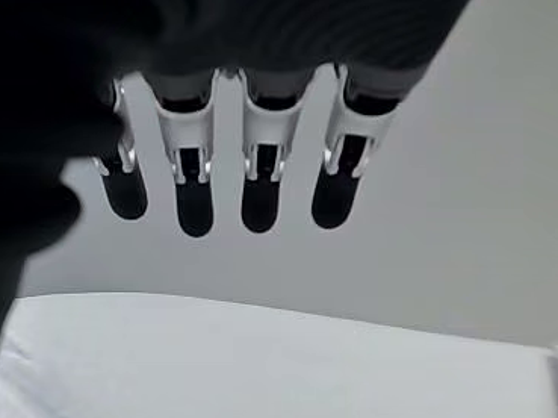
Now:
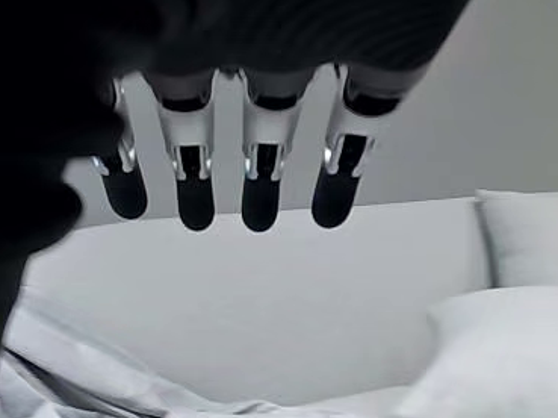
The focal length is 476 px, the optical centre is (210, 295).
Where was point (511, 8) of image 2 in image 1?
out of view
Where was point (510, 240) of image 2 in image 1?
out of view
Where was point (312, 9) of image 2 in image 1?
on the gripper
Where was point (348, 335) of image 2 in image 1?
out of view
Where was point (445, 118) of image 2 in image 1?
[532, 260]
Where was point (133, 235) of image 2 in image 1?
[162, 319]
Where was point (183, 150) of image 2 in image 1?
on the gripper
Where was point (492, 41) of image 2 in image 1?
out of view
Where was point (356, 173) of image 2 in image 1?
on the gripper
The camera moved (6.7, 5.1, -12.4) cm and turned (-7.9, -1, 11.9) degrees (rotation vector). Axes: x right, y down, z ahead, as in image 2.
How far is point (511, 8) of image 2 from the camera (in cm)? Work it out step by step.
Match in image 1: out of view, so can't triangulate
Estimated depth: about 79.3 cm
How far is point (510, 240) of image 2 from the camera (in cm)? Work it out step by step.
Match in image 1: out of view, so can't triangulate
Estimated depth: about 76.7 cm
